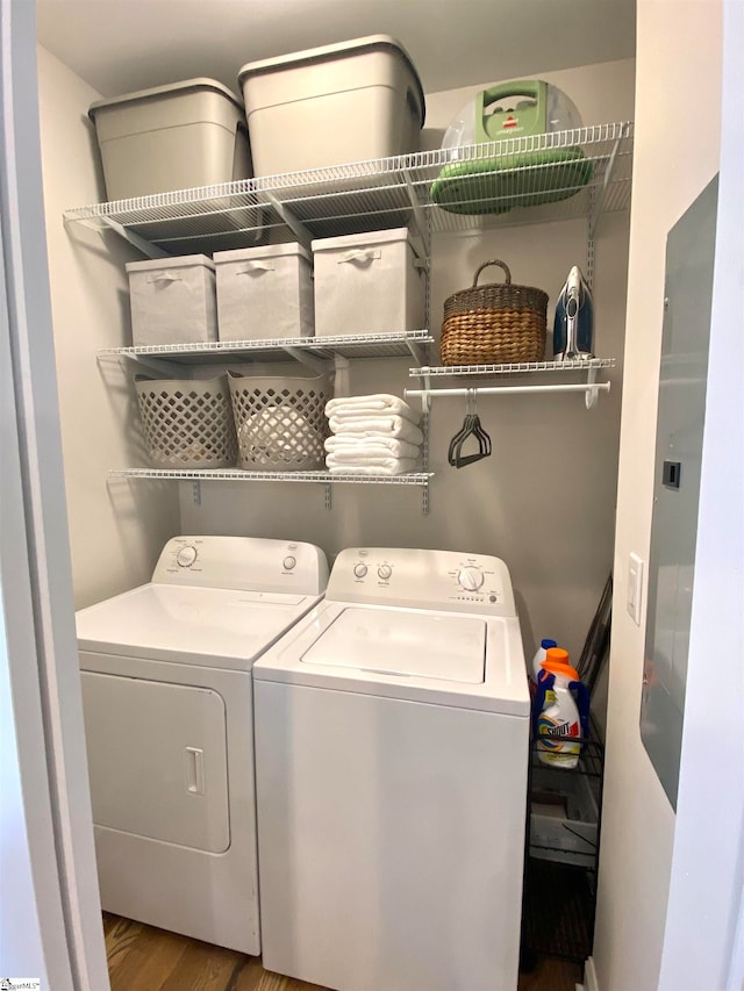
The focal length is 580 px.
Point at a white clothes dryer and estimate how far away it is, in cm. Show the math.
Location: (185, 729)
Edge pixels: (161, 927), (209, 537)
Span in the image = √((209 − 161)² + (927 − 537)²) = 393 px
Physical span ≈ 108.6 cm
Depth = focal length × physical span / span in the image = 580 × 108.6 / 393 = 160.3 cm
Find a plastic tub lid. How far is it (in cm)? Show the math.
Location: (333, 51)
Edge pixels: (244, 65), (412, 60)
Span in the image = √((412 − 244)² + (65 − 60)²) = 168 px
Physical span ≈ 47.0 cm
Depth = focal length × physical span / span in the image = 580 × 47.0 / 168 = 162.3 cm
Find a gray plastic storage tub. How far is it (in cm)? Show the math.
Location: (331, 105)
Edge pixels: (248, 121), (422, 91)
Span in the image = √((422 − 248)² + (121 − 91)²) = 177 px
Physical span ≈ 51.2 cm
Depth = focal length × physical span / span in the image = 580 × 51.2 / 177 = 167.8 cm
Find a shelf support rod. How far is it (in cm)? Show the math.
Location: (510, 392)
Edge pixels: (403, 394), (608, 387)
Span in the image = √((608 − 403)² + (394 − 387)²) = 205 px
Physical span ≈ 60.0 cm
Depth = focal length × physical span / span in the image = 580 × 60.0 / 205 = 169.8 cm
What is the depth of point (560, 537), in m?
2.00
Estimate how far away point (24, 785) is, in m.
0.81
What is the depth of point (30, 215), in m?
0.79
